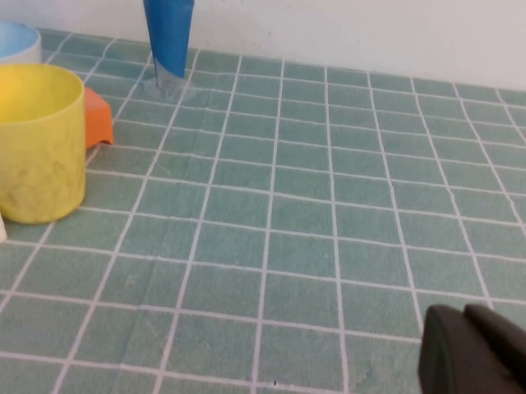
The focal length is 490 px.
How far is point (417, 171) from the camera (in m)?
0.43
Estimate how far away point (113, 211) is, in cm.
35.7
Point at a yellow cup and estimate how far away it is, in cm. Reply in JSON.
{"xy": [37, 144], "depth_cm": 29.5}
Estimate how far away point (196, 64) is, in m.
0.54
